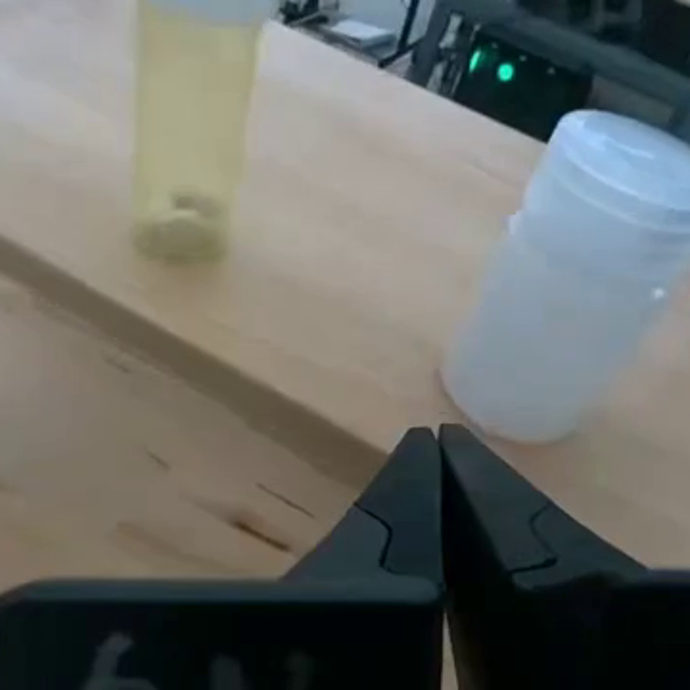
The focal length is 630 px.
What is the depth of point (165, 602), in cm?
3.5
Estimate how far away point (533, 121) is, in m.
2.40
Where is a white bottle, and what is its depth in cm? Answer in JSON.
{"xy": [627, 198], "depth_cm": 11.2}
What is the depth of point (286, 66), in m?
0.27
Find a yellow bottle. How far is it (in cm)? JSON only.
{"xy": [198, 35], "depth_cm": 11.8}
